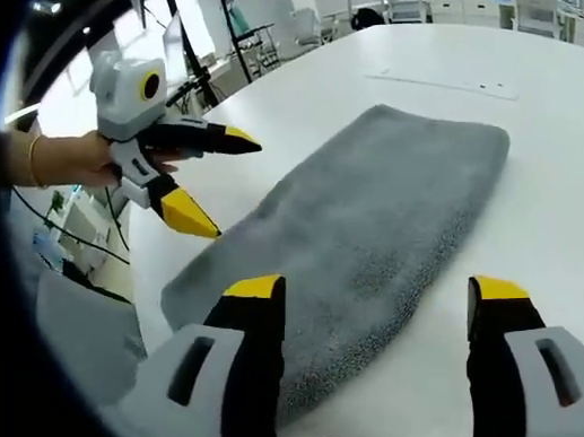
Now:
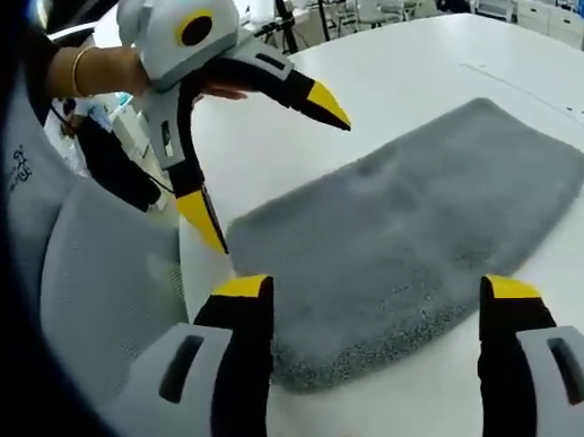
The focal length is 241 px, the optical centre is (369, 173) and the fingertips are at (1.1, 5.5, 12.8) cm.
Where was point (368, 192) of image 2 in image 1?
[265, 234]
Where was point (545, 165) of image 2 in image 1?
[453, 152]
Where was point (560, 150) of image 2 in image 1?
[470, 132]
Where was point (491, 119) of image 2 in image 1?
[388, 123]
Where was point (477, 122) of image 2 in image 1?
[372, 131]
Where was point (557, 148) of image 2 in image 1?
[466, 131]
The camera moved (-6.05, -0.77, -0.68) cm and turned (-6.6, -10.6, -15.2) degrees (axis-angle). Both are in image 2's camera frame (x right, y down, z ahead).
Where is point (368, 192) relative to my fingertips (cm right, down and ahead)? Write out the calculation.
Match in image 1: (265, 234)
Lens distortion: too large to triangulate
Depth by eye ≈ 21.9 cm
Right of the camera = (x − centre x) × depth / focal length = (368 − 369) × 21.9 / 241 = -0.1 cm
Down from the camera = (y − centre y) × depth / focal length = (192 − 173) × 21.9 / 241 = 1.7 cm
From the fingertips = (right, down, depth) − fingertips = (-0.1, 1.7, 21.9) − (1.1, 5.5, 12.8) = (-1.2, -3.8, 9.1) cm
Between the fingers? no
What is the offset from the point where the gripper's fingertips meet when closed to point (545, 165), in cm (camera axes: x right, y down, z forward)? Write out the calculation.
Match in image 1: (453, 152)
Lens distortion: too large to triangulate
Depth by eye ≈ 19.9 cm
Right of the camera ≈ 18.0 cm
Down from the camera ≈ -0.9 cm
From the fingertips = (right, down, depth) − fingertips = (18.0, -0.9, 19.9) − (1.1, 5.5, 12.8) = (16.9, -6.4, 7.1) cm
Between the fingers? no
